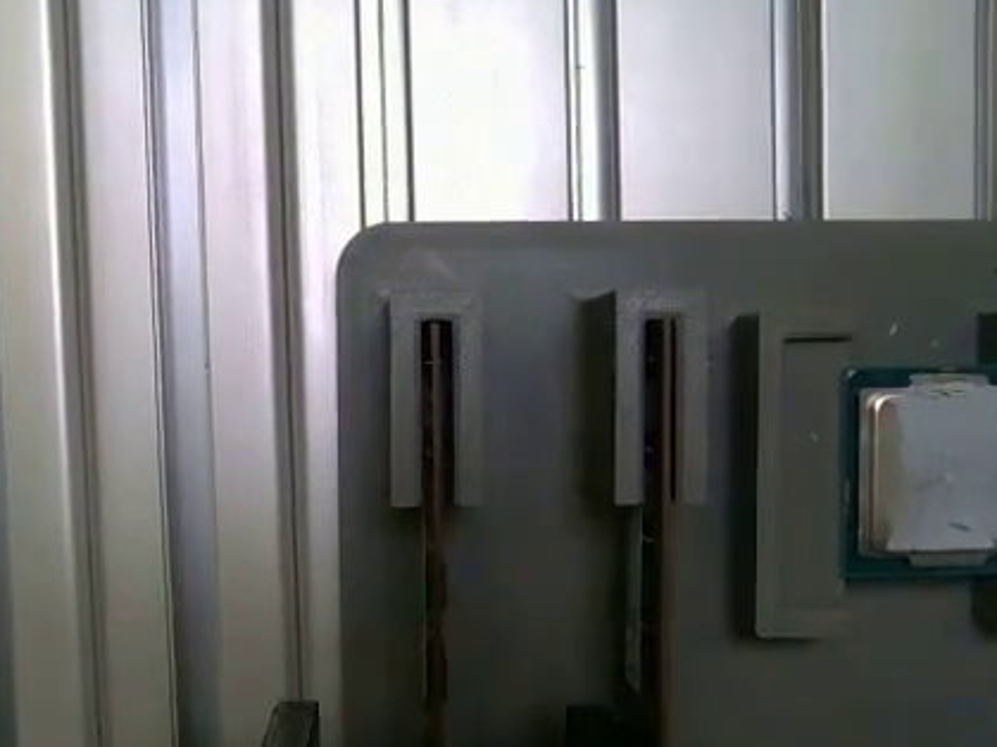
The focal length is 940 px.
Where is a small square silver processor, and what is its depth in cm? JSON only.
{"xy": [950, 443], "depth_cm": 16.1}
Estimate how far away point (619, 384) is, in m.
0.151
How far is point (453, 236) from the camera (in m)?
0.171
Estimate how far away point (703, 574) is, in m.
0.173
